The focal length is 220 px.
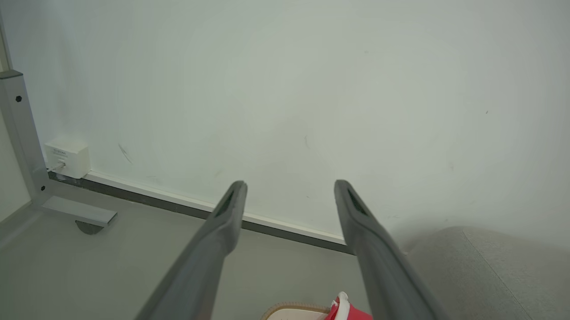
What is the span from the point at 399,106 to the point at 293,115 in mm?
263

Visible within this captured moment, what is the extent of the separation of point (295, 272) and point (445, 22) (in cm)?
74.4

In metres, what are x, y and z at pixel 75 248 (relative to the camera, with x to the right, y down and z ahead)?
(-0.530, 0.199, 0.521)

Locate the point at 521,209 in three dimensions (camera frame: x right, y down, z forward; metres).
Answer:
(0.799, 0.135, 0.697)

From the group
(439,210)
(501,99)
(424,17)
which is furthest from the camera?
(439,210)

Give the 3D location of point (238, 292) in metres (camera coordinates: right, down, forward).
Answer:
(-0.124, 0.328, 0.573)

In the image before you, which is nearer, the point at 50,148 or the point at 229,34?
the point at 229,34

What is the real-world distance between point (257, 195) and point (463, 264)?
0.564 m

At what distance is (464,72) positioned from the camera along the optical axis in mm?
490

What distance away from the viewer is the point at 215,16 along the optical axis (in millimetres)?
443

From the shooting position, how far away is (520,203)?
0.684m

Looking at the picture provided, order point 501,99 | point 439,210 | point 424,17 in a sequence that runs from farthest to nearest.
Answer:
1. point 439,210
2. point 501,99
3. point 424,17

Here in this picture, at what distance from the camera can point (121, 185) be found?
25.52 inches

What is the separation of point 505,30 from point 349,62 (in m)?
0.345

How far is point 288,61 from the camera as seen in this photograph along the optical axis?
1.594 feet

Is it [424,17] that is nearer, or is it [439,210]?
[424,17]

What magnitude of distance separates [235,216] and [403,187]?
0.686 metres

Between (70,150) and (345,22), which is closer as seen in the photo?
(345,22)

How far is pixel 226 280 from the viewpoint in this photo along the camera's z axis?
587 mm

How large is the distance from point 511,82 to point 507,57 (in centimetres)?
6.6

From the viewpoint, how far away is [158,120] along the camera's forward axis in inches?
21.95

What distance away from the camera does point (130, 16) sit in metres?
0.441

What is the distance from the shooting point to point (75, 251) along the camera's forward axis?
515 millimetres
